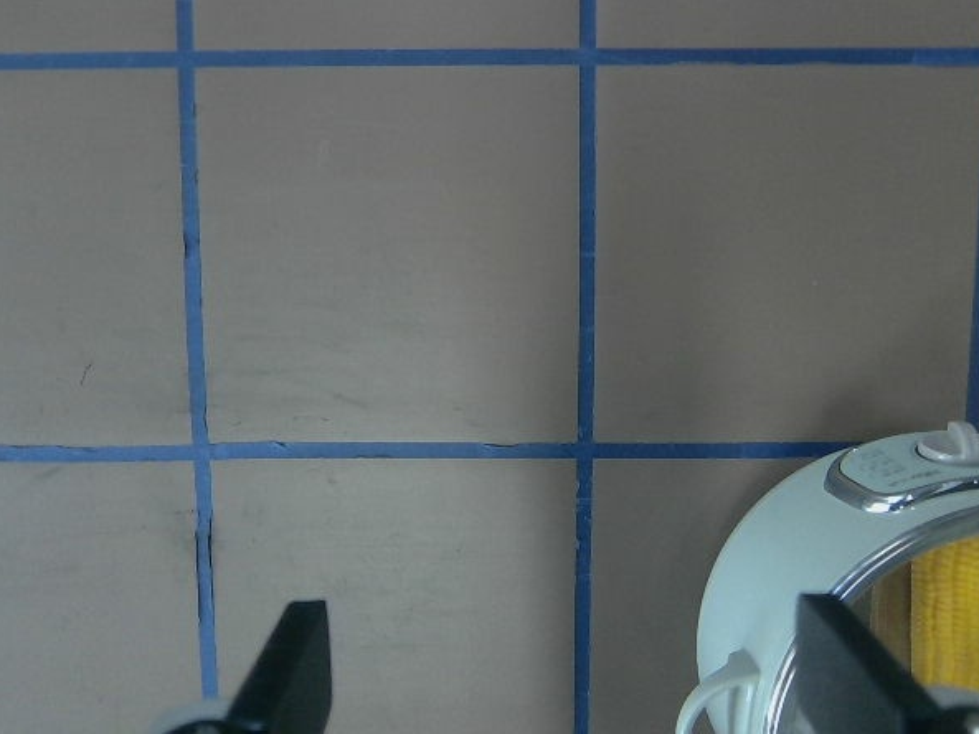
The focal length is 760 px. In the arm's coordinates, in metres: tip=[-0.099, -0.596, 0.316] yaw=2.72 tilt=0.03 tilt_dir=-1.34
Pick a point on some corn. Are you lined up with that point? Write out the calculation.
Corn: pixel (963, 584)
Where the gripper would land: (525, 391)
Offset right in the picture: about 0.220 m
Offset up in the picture: about -0.087 m
Picture right, in the arm's axes = (cos(yaw), sin(yaw)) = (cos(2.72), sin(2.72)) = (-0.912, 0.409)
Picture up, in the arm's axes = (-sin(yaw), cos(yaw)) = (-0.409, -0.912)
Move = offset right * picture right + offset up * picture up = 0.220 * (-0.912, 0.409) + (-0.087) * (-0.409, -0.912) = (-0.165, 0.169) m
New position = tip + move = (-0.099, -0.596) + (-0.165, 0.169) = (-0.264, -0.427) m
Distance to move = sqrt((-0.165)^2 + 0.169^2) = 0.236 m
Lined up (within 0.02 m)? 0.236 >= 0.02, so no
